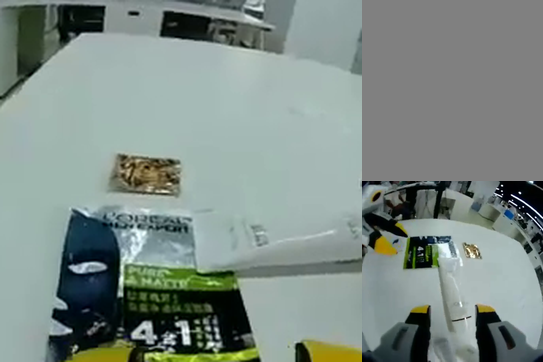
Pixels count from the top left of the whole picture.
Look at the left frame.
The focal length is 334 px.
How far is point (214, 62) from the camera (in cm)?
72.6
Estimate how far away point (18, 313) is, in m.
0.16
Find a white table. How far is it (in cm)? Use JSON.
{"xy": [215, 108], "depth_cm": 47.9}
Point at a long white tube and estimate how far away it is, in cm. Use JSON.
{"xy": [294, 245], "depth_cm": 23.6}
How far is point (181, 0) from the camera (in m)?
2.64
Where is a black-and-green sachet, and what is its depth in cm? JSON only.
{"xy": [160, 305], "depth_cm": 19.0}
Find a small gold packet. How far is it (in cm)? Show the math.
Location: (147, 173)
Edges: (112, 172), (181, 178)
Size in the image = √((181 - 112)² + (178 - 172)²) = 69 px
Real size ≈ 6.5 cm
Distance = focal length · real size / size in the image = 334 · 6.5 / 69 = 31.5 cm
